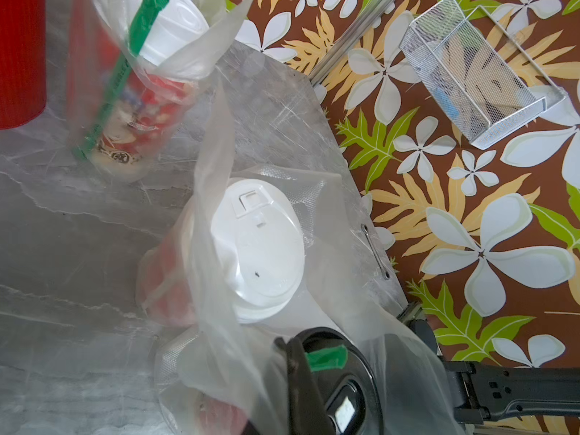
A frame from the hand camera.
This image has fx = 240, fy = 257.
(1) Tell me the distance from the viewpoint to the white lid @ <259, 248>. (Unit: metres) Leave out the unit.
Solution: 0.145
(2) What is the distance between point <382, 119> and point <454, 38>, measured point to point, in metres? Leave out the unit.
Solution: 0.218
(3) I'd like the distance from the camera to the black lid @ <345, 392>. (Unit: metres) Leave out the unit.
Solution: 0.156
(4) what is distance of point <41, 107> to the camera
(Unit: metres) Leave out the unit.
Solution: 0.254
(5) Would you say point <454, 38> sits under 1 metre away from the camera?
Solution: yes
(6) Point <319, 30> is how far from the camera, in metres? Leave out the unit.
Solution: 0.688
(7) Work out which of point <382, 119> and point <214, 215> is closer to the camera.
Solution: point <214, 215>
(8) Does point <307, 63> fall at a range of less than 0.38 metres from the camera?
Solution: no
